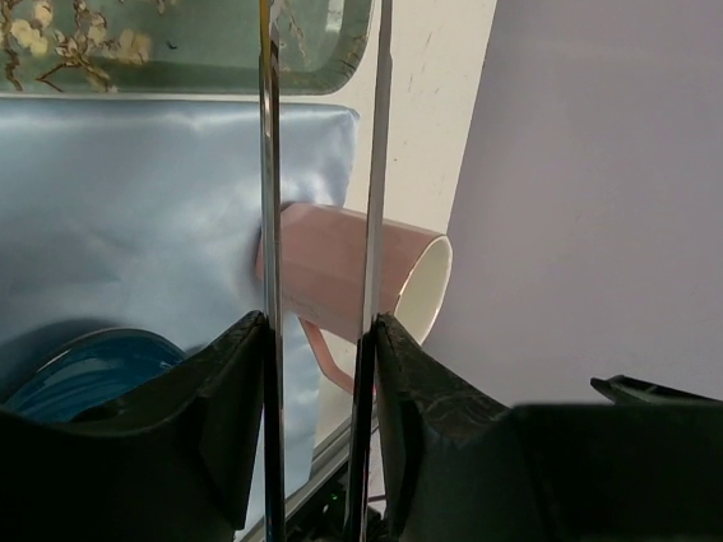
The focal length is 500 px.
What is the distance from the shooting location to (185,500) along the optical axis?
0.07 metres

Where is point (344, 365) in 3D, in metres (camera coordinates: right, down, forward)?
(-0.017, 0.097, 0.518)

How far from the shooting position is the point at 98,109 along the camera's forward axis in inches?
7.80

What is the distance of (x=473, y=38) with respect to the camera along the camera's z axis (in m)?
0.54

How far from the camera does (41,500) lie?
0.04m

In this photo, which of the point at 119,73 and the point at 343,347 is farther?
the point at 343,347

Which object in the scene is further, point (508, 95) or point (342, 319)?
point (508, 95)

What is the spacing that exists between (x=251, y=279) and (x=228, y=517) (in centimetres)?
24.3

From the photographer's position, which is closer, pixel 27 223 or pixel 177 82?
pixel 27 223

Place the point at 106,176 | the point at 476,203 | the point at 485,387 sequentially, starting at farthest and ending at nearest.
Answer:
the point at 485,387 > the point at 476,203 > the point at 106,176

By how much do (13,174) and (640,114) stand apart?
61.7 centimetres

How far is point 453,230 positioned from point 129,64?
1.859ft

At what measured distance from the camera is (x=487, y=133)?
0.66 meters

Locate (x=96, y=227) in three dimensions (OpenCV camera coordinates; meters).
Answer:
(-0.120, -0.020, 0.220)

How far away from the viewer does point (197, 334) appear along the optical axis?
1.002 feet

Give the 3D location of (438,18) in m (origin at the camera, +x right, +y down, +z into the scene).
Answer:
(0.069, -0.227, 0.450)

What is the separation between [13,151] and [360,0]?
234mm

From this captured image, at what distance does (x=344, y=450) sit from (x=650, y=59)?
564 mm

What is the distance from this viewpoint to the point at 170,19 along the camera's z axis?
0.710 ft

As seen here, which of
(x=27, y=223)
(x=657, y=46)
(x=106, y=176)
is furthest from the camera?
(x=657, y=46)

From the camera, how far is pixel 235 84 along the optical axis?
0.862 feet

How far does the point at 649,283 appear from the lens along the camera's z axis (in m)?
0.62

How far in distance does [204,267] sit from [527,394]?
593 millimetres
